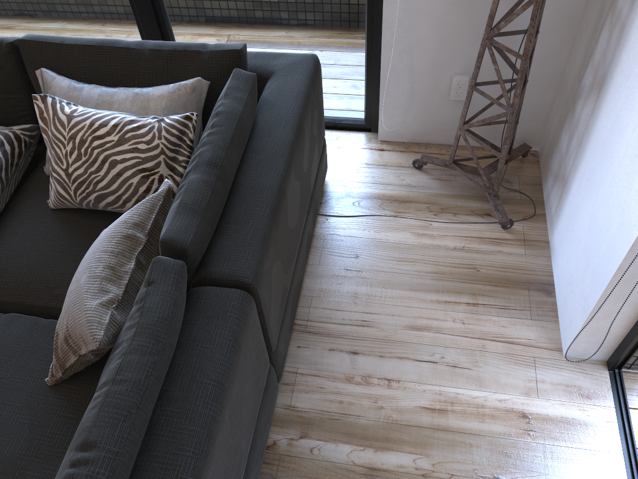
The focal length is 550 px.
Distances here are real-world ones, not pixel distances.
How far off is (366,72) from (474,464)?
154cm

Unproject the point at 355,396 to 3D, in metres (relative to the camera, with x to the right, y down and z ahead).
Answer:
(0.11, 0.46, 1.73)

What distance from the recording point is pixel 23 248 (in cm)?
168

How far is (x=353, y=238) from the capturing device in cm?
213

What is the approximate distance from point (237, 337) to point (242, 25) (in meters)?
1.49

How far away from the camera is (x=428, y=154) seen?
94.4 inches

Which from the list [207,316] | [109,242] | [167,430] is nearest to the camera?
[167,430]

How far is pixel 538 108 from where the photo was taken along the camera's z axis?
222cm

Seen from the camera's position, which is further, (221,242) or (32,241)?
(32,241)

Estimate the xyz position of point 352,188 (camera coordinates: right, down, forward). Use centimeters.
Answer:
(14, -25, 230)

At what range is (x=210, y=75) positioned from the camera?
1.75 meters

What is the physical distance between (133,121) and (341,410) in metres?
1.06

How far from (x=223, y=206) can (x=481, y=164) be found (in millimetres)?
1301

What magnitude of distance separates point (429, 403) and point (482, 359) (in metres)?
0.24

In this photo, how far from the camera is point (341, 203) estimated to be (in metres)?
2.24

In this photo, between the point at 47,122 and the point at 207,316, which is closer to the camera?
the point at 207,316

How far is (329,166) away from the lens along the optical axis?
2384 mm

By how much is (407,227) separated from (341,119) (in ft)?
2.21

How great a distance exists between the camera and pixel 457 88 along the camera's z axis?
217 cm

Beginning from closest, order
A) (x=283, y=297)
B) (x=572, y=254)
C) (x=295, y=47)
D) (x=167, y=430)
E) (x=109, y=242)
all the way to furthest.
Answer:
(x=167, y=430) → (x=109, y=242) → (x=283, y=297) → (x=572, y=254) → (x=295, y=47)

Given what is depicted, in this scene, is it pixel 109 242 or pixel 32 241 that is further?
pixel 32 241

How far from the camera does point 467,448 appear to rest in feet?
5.27

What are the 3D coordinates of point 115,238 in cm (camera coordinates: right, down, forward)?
(-49, -2, 134)
